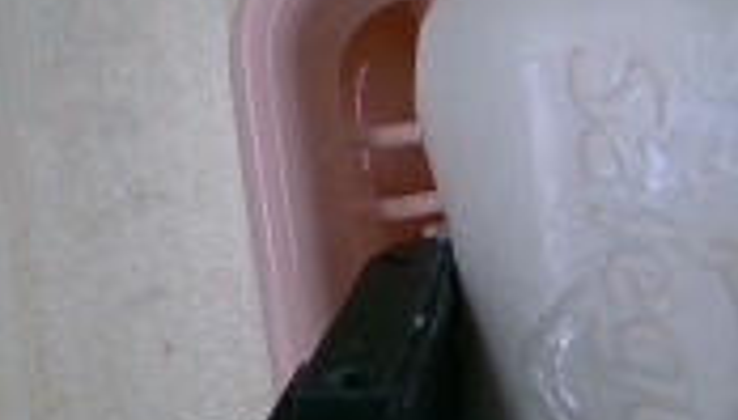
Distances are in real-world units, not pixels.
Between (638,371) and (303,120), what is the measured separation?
0.187ft

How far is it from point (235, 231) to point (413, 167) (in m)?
0.04

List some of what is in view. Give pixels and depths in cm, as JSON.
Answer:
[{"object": "pink soap dish", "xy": [294, 65], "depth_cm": 11.2}]

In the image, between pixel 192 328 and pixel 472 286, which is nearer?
pixel 472 286

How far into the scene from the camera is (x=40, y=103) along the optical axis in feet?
0.52

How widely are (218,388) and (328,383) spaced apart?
8.1cm

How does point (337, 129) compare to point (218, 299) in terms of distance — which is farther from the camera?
point (218, 299)

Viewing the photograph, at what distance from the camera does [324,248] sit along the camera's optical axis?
11.0 cm

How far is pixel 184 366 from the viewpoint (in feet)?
0.48

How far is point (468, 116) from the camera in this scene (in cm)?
7.8

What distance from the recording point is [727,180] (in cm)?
6.7

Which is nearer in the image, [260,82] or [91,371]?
[260,82]

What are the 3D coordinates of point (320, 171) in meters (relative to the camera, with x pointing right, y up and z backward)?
(-0.005, 0.004, -0.111)

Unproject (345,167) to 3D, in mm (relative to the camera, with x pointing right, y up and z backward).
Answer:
(-2, 5, -113)

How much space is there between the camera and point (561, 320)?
0.229ft

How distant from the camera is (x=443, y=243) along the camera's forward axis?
10.4 cm

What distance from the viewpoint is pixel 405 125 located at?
11.7 centimetres

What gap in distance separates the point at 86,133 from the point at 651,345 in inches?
4.36
